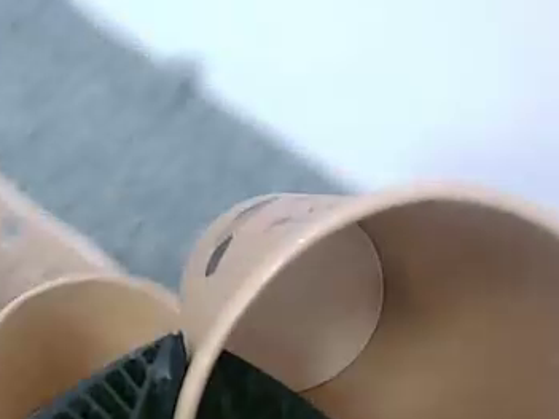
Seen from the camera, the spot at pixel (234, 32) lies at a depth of 52.6 centimeters.
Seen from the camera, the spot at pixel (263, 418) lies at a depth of 10.7 centimeters.
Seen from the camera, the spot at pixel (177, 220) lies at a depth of 50.0 centimeters.
